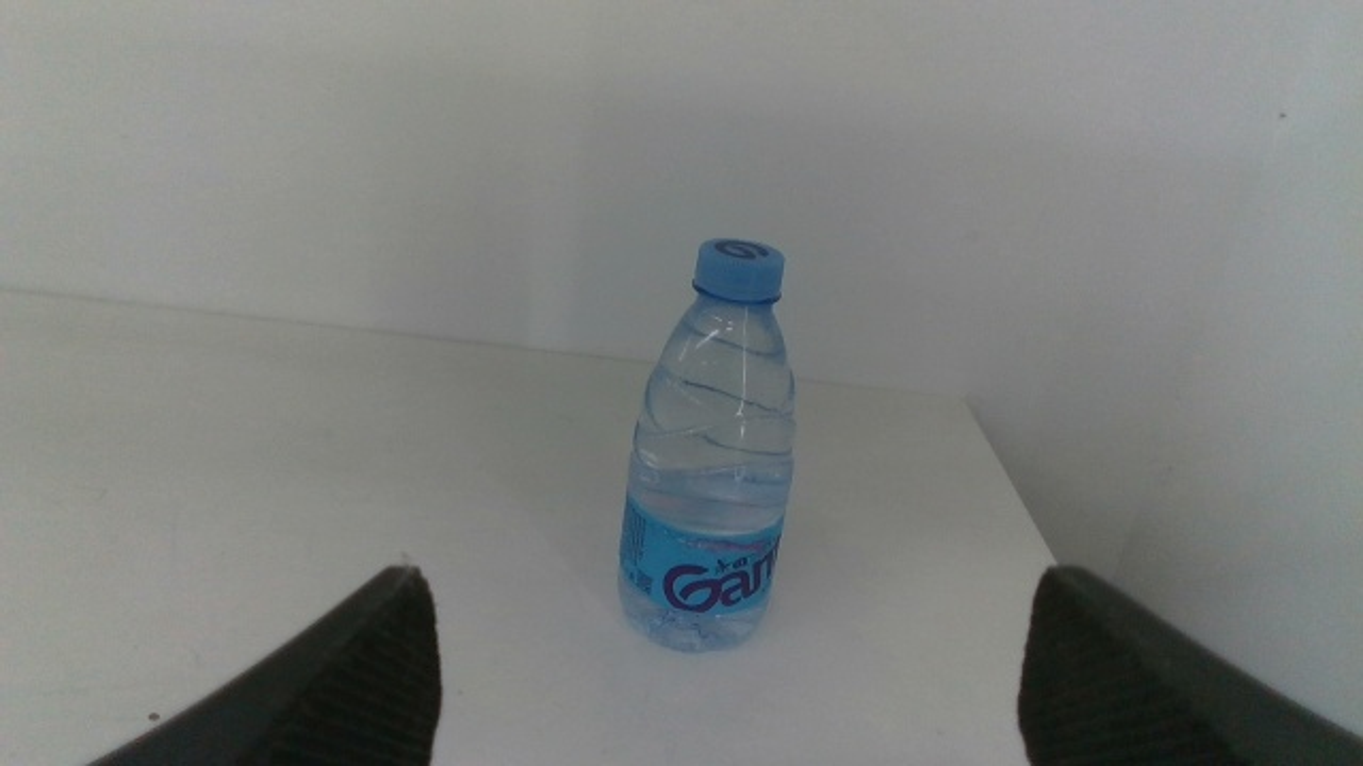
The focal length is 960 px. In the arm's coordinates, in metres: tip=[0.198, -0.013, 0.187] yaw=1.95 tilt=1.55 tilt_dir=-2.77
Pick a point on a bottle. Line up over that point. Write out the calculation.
Bottle: at (712, 458)
Where the gripper would land: below the picture
Gap right in the picture ≈ 0.015 m
Gap up in the picture ≈ 0.221 m
Picture right, in the arm's axes = (cos(yaw), sin(yaw)) = (cos(1.95), sin(1.95)) = (-0.370, 0.929)
Picture up, in the arm's axes = (-sin(yaw), cos(yaw)) = (-0.929, -0.370)
Move = gap right × picture right + gap up × picture up = 0.015 × (-0.370, 0.929) + 0.221 × (-0.929, -0.370) = (-0.211, -0.068) m
Goal = tip + move = (0.198, -0.013) + (-0.211, -0.068) = (-0.013, -0.081) m
Distance to move = √((-0.211)² + (-0.068)²) = 0.222 m
Already lined up (within 0.02 m)? 0.222 ≥ 0.02, so no
